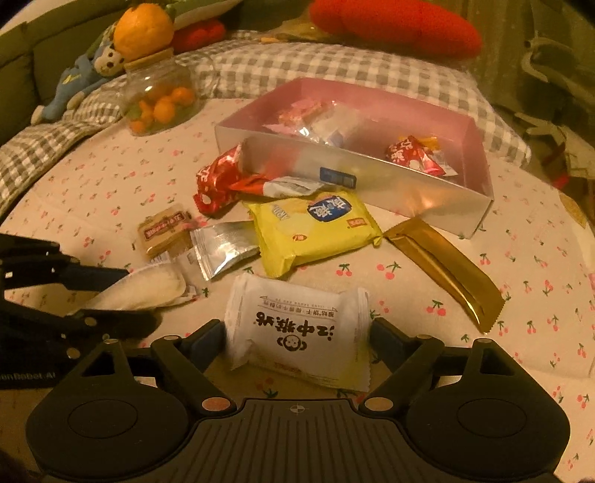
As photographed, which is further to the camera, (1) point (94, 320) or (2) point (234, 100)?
(2) point (234, 100)

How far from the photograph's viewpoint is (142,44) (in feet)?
0.858

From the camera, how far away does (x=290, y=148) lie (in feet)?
0.729

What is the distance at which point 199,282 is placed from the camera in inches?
7.19

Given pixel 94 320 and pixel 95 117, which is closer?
pixel 94 320

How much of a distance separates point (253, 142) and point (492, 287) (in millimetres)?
229

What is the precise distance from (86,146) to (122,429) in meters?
0.495

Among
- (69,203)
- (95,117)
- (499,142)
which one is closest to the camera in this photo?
(69,203)

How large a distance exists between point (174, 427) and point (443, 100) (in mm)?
433

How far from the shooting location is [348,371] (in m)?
0.122

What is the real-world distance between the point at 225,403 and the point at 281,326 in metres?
0.072

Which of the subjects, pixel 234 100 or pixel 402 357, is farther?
pixel 234 100

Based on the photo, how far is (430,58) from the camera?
1.309 feet

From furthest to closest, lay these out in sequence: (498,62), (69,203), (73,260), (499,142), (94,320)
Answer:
(498,62) → (499,142) → (69,203) → (73,260) → (94,320)

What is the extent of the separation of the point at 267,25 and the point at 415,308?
3.041ft

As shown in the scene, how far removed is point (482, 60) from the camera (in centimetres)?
118.0

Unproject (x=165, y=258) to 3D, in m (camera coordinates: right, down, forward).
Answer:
(-0.095, 0.002, 0.184)

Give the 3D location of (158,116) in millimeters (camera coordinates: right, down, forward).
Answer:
(-214, -215, 349)

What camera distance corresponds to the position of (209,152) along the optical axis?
0.300m

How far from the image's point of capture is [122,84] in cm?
40.5

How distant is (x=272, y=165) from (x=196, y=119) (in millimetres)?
226

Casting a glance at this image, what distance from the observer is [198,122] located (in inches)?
14.37

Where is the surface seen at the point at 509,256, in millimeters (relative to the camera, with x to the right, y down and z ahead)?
(183, 0, 190)
